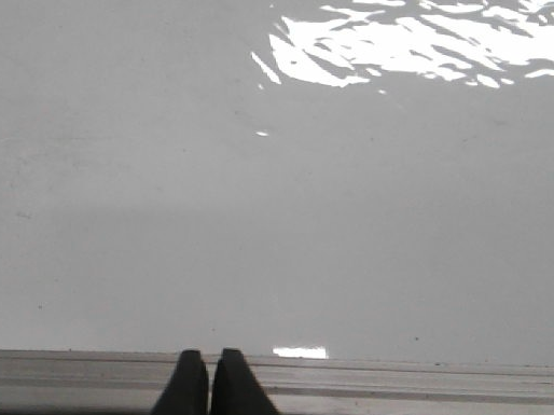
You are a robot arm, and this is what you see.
How far are the tips of the gripper jaws from the rail at (27,372)? No need to be exact. ~9 centimeters.
